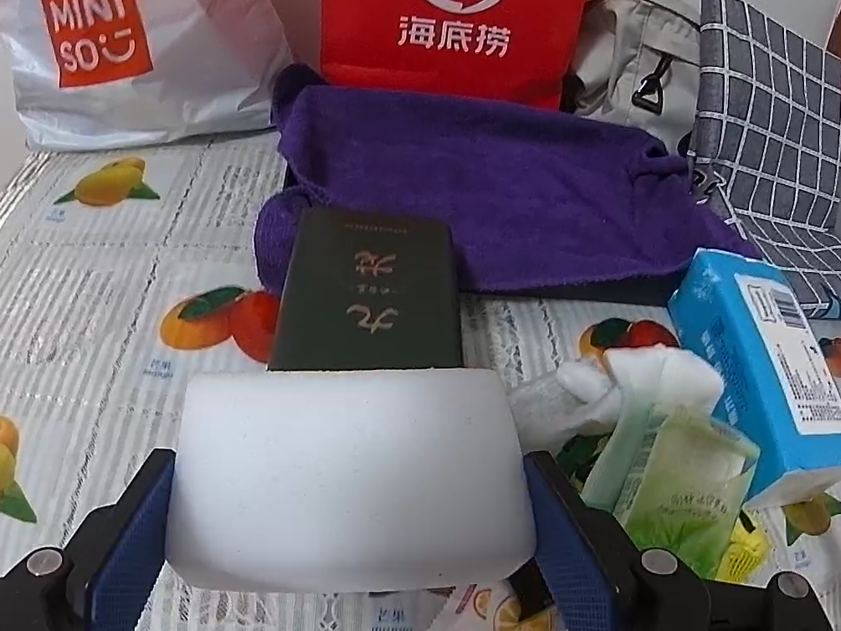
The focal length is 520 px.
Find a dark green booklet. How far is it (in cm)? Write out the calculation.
Location: (370, 282)
Edge pixels: (284, 289), (456, 289)
Size in pixels = 456 - 284 = 172 px
Real size ~ 7.6 cm
Distance = focal length * real size / size in pixels = 520 * 7.6 / 172 = 23.0 cm
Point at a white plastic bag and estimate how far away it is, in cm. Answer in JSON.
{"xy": [138, 25], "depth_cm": 29.4}
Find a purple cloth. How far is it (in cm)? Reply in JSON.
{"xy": [547, 199], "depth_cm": 38.2}
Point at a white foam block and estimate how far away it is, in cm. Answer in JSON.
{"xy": [305, 479], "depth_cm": 10.1}
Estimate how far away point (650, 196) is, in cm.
39.0
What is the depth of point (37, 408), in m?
0.24
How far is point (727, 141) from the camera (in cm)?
35.5
